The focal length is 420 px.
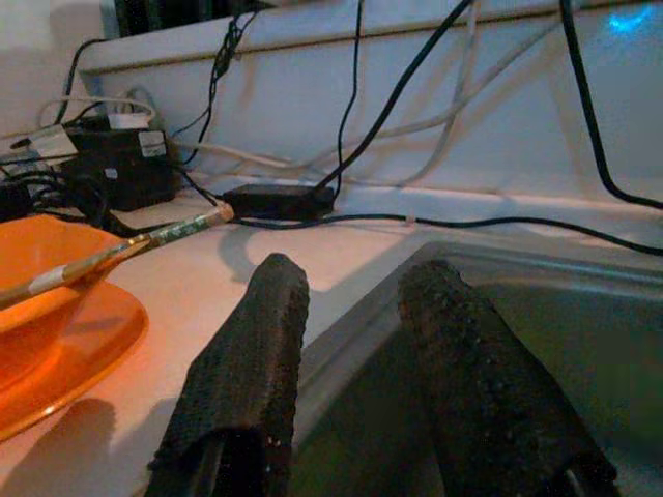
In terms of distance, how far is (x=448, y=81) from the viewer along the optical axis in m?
0.39

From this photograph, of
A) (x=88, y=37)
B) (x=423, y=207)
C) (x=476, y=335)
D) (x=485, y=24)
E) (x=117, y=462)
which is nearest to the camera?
(x=476, y=335)

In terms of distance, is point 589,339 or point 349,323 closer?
point 349,323

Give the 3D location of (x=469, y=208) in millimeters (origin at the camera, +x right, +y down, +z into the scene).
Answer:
(142, -33, 422)

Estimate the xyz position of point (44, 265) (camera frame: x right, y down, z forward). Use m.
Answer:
(-0.184, 0.016, 0.266)

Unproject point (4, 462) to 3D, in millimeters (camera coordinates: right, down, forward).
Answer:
(-139, 95, 177)

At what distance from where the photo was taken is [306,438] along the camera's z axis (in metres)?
0.19

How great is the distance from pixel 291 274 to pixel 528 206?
0.36 m

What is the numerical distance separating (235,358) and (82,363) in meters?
0.21

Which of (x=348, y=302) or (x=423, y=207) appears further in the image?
(x=423, y=207)

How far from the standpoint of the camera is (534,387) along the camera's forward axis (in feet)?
0.20

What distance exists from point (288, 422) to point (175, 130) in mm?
628

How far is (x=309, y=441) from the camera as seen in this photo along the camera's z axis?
0.19 metres

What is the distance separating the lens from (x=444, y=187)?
43.8 cm

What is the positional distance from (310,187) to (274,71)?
0.14m

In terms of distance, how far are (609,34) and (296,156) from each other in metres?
0.33

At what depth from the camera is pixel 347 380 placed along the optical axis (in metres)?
0.22

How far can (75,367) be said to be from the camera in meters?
0.23

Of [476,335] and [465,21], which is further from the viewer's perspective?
[465,21]

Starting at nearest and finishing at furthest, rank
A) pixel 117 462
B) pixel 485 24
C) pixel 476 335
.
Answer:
pixel 476 335, pixel 117 462, pixel 485 24

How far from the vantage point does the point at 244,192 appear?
1.685 ft

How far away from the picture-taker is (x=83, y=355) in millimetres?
241

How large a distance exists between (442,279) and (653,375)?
0.31 m
